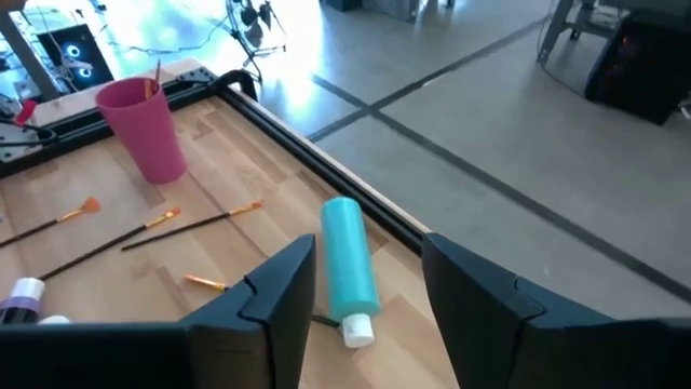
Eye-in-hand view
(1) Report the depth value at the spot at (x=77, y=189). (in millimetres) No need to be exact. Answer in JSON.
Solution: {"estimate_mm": 490}
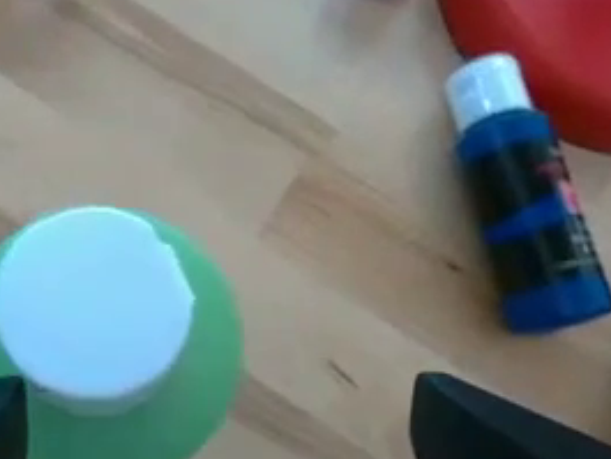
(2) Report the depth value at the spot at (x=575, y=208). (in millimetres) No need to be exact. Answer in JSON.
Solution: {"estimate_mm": 274}
